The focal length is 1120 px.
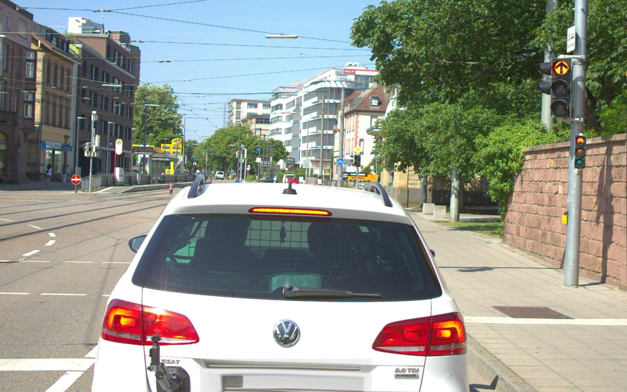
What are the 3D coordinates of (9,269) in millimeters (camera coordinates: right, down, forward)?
(-4298, 1099, 15948)

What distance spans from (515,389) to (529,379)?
13.4 inches

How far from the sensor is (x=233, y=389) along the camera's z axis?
4602mm

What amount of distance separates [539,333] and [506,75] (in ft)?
78.8

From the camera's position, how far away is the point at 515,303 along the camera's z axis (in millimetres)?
13385

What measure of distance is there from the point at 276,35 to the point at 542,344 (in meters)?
50.1

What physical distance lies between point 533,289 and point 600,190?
2605mm

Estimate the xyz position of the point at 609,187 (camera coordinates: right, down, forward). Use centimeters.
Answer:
(441, -8, 1654)

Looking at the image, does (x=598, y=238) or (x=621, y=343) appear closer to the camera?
(x=621, y=343)

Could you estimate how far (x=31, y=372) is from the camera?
8174 millimetres

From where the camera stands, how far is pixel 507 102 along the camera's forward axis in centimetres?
4158

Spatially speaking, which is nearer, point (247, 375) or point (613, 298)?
point (247, 375)

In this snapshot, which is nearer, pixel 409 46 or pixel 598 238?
pixel 598 238

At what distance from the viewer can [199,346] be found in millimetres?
4640

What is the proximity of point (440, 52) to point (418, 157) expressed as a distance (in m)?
27.9

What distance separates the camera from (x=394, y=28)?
93.8 feet

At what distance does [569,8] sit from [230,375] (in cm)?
2072

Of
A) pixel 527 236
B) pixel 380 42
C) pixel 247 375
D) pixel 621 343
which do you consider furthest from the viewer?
pixel 380 42

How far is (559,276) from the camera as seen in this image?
17.5 meters

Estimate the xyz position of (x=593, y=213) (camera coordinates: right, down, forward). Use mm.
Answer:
(4372, 331, 17335)

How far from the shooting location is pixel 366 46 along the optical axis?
2879cm

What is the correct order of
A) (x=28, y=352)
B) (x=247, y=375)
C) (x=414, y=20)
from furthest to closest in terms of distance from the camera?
1. (x=414, y=20)
2. (x=28, y=352)
3. (x=247, y=375)

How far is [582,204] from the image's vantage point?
1535 cm
